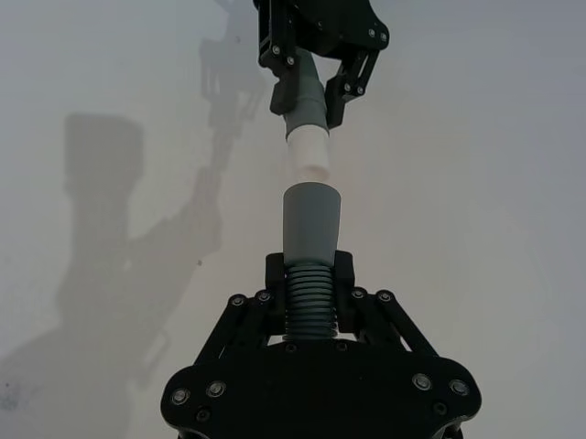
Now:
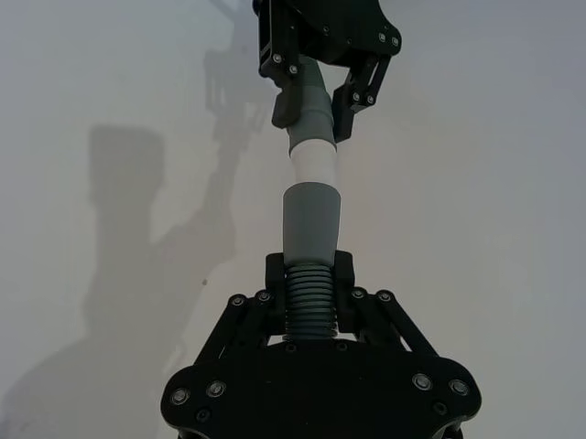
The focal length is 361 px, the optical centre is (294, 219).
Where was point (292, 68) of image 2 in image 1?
[290, 59]
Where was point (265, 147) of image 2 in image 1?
[257, 136]
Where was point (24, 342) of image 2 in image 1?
[29, 315]
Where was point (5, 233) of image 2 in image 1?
[11, 212]
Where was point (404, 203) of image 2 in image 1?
[388, 192]
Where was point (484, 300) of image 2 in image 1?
[461, 284]
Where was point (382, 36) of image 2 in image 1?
[372, 31]
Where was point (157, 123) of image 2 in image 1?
[154, 110]
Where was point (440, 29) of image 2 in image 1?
[427, 25]
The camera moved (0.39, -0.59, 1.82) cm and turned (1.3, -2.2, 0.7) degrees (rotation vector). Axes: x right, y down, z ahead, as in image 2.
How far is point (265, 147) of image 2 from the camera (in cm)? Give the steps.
Match in image 1: (257, 136)
Lens distortion: small
With the camera's turn undone = (257, 136) rotated by (-1.3, 2.2, -0.7) degrees = (270, 145)
Shift in x = 270 - 265 = 5 px, too small to triangulate
Estimated depth ≈ 38.7 cm
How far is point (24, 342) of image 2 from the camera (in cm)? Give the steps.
Match in image 1: (29, 315)
Lens distortion: small
With the camera's turn undone = (29, 315) rotated by (-1.3, 2.2, -0.7) degrees = (49, 324)
Shift in x = 49 - 24 = 25 px
Pixels from centre = 49 - 294 = -245 px
Depth = (focal length × move right - pixels from centre × move ahead) / shift = (361 × 0.39 - (-245) × 1.82) / 25 = (140.79 - (-445.9)) / 25 = 586.69 / 25 = 23.5 cm
